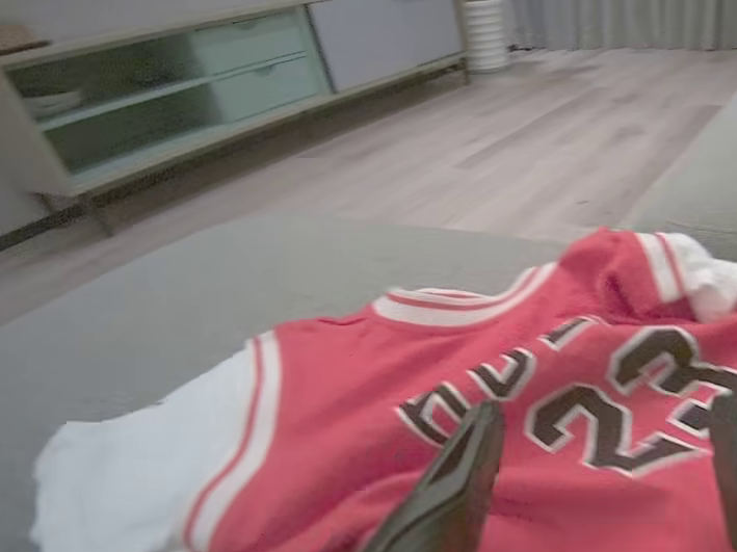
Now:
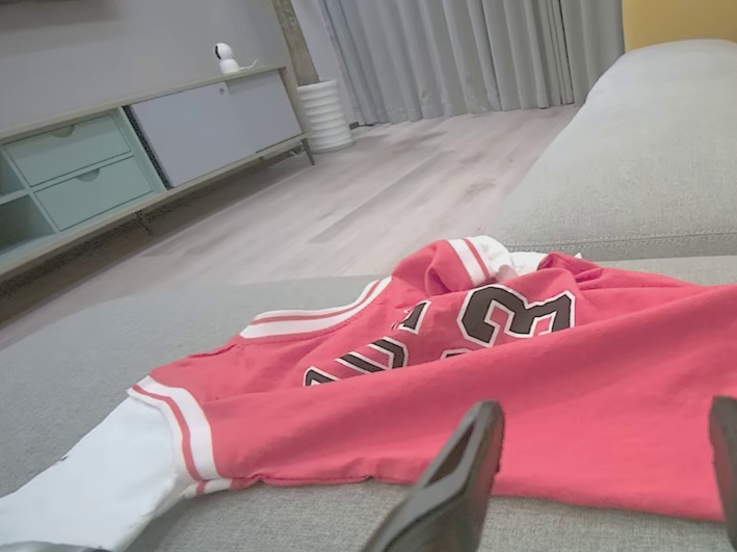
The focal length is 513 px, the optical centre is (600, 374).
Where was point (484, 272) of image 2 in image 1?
[678, 288]
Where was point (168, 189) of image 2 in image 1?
[333, 93]
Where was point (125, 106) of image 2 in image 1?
[305, 4]
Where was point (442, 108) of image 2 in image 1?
[602, 39]
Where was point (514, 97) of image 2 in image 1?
[679, 34]
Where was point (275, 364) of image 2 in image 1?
[404, 362]
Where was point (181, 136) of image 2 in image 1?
[351, 42]
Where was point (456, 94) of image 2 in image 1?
[620, 25]
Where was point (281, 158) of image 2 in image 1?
[438, 74]
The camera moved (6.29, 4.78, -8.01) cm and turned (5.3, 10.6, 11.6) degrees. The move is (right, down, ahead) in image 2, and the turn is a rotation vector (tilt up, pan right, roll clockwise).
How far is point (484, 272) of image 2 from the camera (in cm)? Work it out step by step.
In image 1: (678, 288)
Lens distortion: small
Without the rotation = (678, 288) rotated by (-5.3, -10.6, -11.6) degrees = (569, 332)
Shift in x = 569 - 484 = 85 px
Pixels from centre = 569 - 600 = -31 px
Depth = (focal length * move right - pixels from centre * move ahead) / shift = (513 * 6.29 - (-31) * (-8.01)) / 85 = (3226.77 - 248.31) / 85 = 2978.46 / 85 = 35.0 cm
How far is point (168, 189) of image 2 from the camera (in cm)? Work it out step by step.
In image 1: (333, 93)
Lens distortion: too large to triangulate
Estimated depth ≈ 199.3 cm
